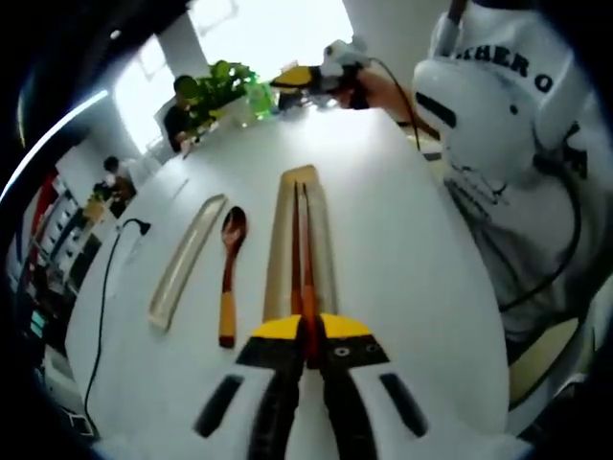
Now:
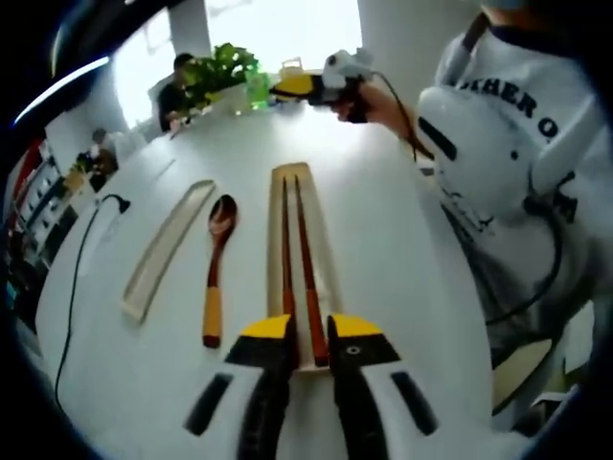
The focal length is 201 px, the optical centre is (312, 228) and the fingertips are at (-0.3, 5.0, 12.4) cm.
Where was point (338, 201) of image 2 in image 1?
[344, 199]
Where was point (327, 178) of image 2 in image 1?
[333, 177]
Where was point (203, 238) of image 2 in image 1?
[218, 248]
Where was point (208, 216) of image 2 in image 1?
[221, 228]
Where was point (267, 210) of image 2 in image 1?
[276, 215]
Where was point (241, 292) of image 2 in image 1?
[253, 295]
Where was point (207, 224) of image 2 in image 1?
[220, 236]
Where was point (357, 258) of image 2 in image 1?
[362, 253]
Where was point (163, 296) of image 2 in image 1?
[185, 304]
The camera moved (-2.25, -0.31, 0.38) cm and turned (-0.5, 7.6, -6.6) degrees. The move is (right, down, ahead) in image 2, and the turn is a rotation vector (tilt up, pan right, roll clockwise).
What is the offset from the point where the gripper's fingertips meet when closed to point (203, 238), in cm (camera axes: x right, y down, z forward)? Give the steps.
In image 1: (218, 248)
Lens distortion: too large to triangulate
Depth by eye ≈ 21.8 cm
Right of the camera ≈ -13.3 cm
Down from the camera ≈ 1.2 cm
Offset = (right, down, depth) − fingertips = (-13.3, 1.2, 21.8) − (-0.3, 5.0, 12.4) = (-13.0, -3.8, 9.4) cm
Between the fingers? no
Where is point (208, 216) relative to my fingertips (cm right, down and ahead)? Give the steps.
In image 1: (221, 228)
Lens distortion: too large to triangulate
Depth by eye ≈ 24.6 cm
Right of the camera ≈ -14.2 cm
Down from the camera ≈ -1.7 cm
Offset = (right, down, depth) − fingertips = (-14.2, -1.7, 24.6) − (-0.3, 5.0, 12.4) = (-13.9, -6.7, 12.2) cm
Between the fingers? no
